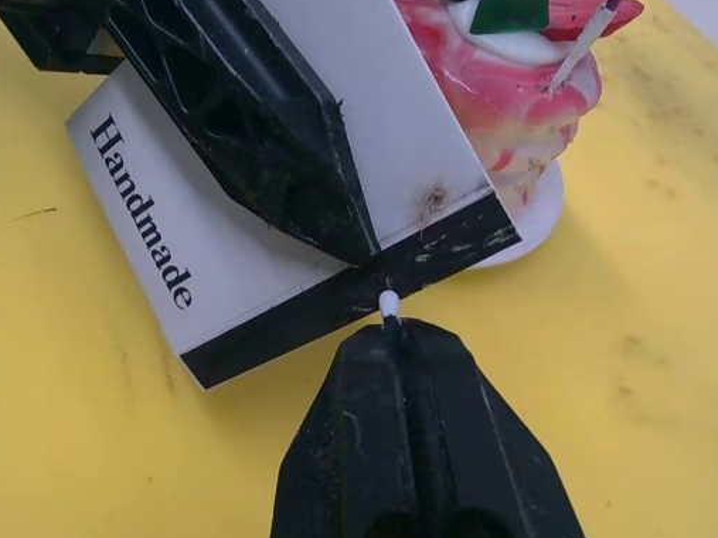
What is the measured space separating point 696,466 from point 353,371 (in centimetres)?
17.5

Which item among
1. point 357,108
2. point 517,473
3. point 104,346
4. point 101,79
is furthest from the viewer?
point 101,79

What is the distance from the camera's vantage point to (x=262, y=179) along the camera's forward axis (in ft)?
0.36

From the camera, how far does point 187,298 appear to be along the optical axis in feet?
0.44

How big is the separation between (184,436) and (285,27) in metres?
0.11

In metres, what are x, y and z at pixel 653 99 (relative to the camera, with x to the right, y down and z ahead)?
(0.173, -0.099, 0.329)

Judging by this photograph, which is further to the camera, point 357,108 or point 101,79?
point 101,79

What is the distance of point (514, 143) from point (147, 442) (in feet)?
0.47

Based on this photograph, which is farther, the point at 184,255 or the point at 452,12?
the point at 452,12

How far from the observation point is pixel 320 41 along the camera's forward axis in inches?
4.37

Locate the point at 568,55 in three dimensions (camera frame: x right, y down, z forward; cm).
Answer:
(6.4, -6.6, 17.2)

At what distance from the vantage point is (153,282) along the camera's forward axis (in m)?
0.14

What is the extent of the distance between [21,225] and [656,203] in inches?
10.72

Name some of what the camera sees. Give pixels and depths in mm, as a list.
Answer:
- white matchbox (177,200): 132 mm
- match (390,306): 106 mm
- black strip (347,292): 118 mm

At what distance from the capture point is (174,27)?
0.11 m

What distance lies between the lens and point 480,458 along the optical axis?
0.06m

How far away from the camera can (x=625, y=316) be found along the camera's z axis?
22.4 centimetres

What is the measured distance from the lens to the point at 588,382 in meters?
0.20
